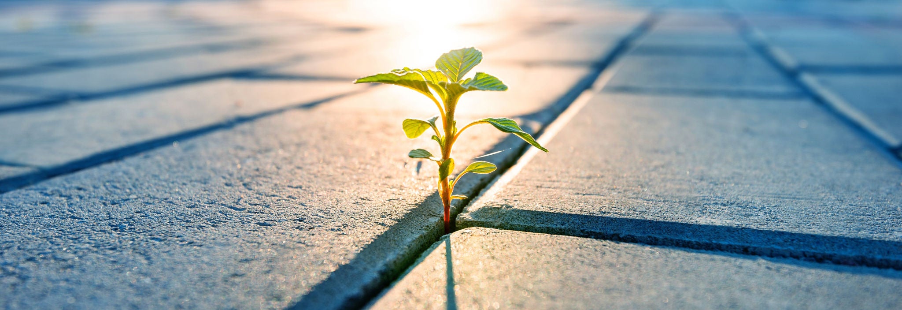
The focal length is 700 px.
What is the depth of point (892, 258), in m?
0.229
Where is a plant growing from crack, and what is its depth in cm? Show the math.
Pixel: (446, 105)
Edge pixels: (438, 60), (450, 231)
Size in pixels = √((450 − 438)² + (231 − 60)²) = 171 px
Real size ≈ 5.7 cm
Depth = focal length × real size ÷ size in pixels = 700 × 5.7 ÷ 171 = 23.3 cm
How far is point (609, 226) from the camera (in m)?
0.255
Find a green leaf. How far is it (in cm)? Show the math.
Pixel: (401, 80)
Edge pixels: (354, 80), (428, 85)
Size in pixels = √((428 − 354)² + (85 − 80)²) = 74 px
Real size ≈ 2.3 cm
Depth = focal length × real size ÷ size in pixels = 700 × 2.3 ÷ 74 = 21.8 cm
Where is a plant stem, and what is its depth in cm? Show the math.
Pixel: (445, 156)
Edge pixels: (446, 232), (452, 97)
Size in pixels = √((452 − 446)² + (232 − 97)²) = 135 px
Real size ≈ 4.7 cm
Depth = focal length × real size ÷ size in pixels = 700 × 4.7 ÷ 135 = 24.4 cm
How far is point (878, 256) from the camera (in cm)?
23.0
